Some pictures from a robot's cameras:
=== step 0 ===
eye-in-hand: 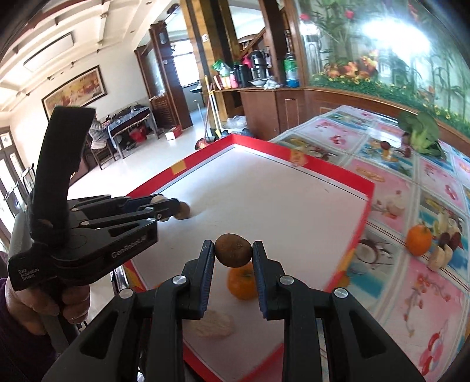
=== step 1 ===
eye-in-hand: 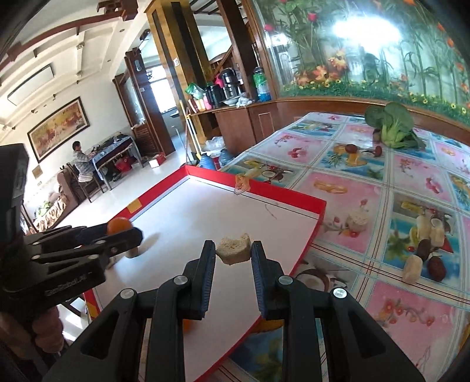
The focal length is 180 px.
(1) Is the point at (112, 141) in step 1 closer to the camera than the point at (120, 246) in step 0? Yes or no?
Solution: No.
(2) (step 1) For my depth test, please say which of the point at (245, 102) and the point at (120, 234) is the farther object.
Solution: The point at (245, 102).
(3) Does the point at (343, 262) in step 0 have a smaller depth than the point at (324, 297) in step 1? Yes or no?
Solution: No.
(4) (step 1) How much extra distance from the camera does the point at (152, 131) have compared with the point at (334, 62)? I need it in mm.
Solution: 2383 mm.
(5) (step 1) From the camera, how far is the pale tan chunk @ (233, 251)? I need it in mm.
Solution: 117 mm.
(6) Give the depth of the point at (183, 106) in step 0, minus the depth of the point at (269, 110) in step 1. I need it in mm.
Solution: 1846 mm.
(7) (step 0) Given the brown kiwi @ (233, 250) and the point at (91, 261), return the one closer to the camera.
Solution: The point at (91, 261).
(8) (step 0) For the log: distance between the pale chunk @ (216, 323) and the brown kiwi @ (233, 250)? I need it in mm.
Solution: 53 mm.
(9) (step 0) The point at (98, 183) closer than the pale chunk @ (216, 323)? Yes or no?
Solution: No.
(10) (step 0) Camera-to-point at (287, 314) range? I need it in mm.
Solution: 62 mm.
